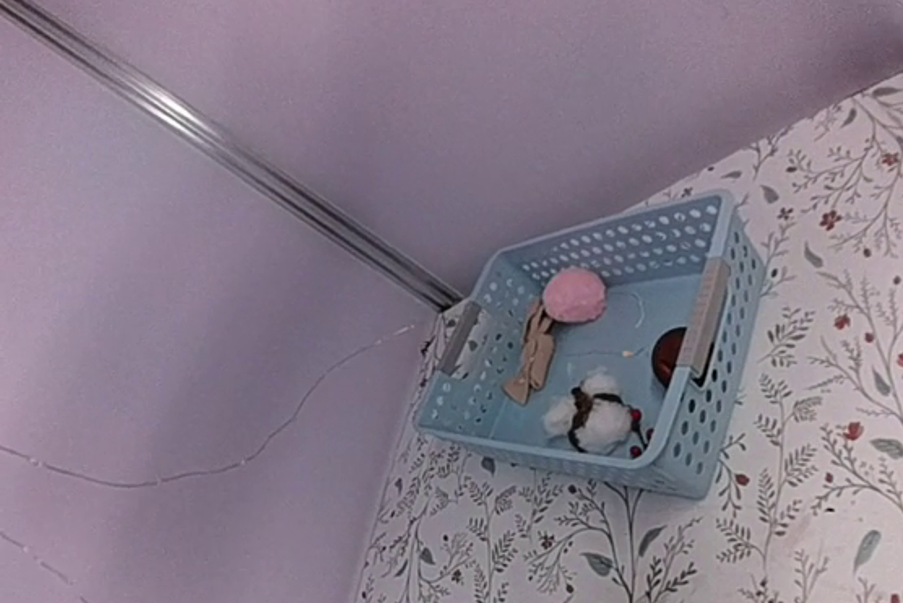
Is the pink ball too wide to fit in a gripper that opens to 30mm?
[a] Yes
[b] No
-> a
Where the pink ball seen at <575, 294> currently is, that's where the basket seen at <676, 264> should go; what's the move in the camera's left/right, up/down and forward/back directions?
[a] 82mm to the right, 21mm up, 54mm forward
[b] 82mm to the right, 21mm down, 54mm forward
[c] 82mm to the left, 21mm down, 54mm forward
[d] 82mm to the left, 21mm up, 54mm forward
-> c
